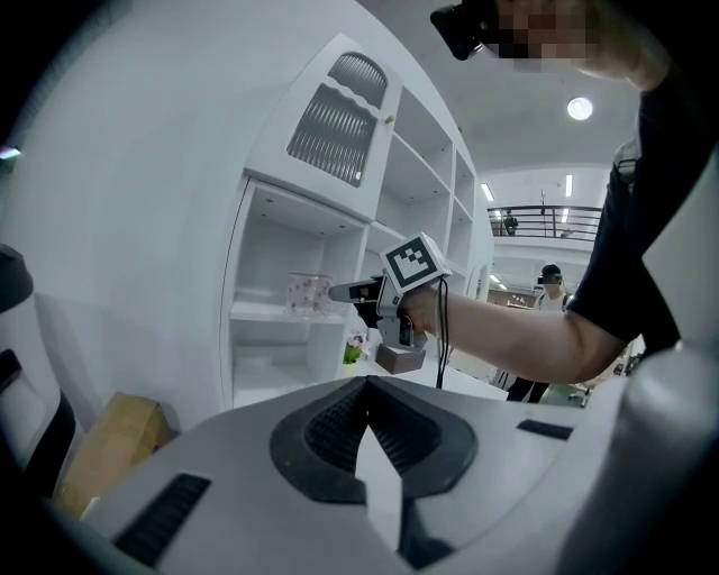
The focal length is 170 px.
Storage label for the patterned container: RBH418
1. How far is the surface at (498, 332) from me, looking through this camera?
0.175 m
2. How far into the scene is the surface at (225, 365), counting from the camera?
0.265 m
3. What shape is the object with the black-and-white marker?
It is shaped like a cube.
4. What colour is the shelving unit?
White
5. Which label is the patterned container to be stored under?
The patterned container goes under label RBH418.
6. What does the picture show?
A person reaches toward a white shelving unit with a hand-held gripper, near a patterned pinkish container on a shelf.
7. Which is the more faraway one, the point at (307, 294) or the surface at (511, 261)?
the surface at (511, 261)
